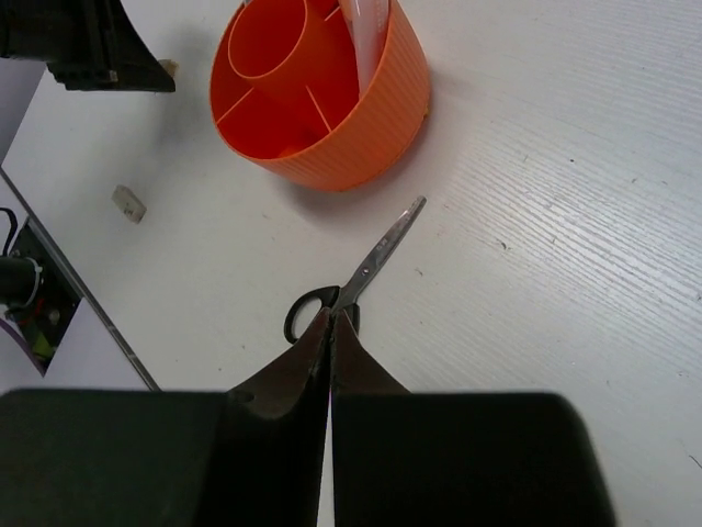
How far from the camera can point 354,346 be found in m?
0.108

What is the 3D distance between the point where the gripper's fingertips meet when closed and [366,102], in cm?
15.3

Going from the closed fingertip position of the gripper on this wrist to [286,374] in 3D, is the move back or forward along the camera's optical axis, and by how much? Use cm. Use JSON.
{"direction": "back", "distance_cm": 6.1}

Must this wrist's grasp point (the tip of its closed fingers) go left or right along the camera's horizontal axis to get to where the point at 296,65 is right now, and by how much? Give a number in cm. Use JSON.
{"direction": "left", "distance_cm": 2.6}

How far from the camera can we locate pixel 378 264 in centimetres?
33.1

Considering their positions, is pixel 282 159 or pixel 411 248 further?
pixel 411 248

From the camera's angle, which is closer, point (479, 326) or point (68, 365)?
point (479, 326)

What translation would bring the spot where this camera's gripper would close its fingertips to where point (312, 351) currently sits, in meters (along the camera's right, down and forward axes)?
(-0.003, 0.003, -0.046)

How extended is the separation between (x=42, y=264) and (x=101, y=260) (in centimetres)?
12.0

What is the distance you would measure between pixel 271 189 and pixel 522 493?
391 millimetres

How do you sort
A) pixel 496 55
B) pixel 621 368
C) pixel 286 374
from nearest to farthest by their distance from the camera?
pixel 286 374 → pixel 621 368 → pixel 496 55

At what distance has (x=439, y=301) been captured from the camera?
1.004 ft

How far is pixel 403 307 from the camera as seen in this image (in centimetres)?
31.9

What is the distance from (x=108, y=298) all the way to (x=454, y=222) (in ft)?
1.361

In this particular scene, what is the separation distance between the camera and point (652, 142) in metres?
0.256

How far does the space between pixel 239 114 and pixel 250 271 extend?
14.4 centimetres

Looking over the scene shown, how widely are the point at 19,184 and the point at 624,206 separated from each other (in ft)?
2.628

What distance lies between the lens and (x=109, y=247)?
51.6 centimetres

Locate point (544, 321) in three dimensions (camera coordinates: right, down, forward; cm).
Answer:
(12.2, 3.2, 27.0)

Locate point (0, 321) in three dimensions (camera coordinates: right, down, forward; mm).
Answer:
(-492, 72, 595)

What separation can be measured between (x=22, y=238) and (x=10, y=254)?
0.117 ft

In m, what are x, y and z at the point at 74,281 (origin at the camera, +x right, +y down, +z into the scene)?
(-0.350, 0.015, 0.538)

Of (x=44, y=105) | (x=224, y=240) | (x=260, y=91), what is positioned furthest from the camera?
(x=44, y=105)

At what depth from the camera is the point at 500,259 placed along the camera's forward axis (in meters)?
0.289

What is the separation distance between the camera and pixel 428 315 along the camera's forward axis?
0.309 m

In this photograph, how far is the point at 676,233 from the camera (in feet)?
0.799

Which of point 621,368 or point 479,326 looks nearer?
point 621,368
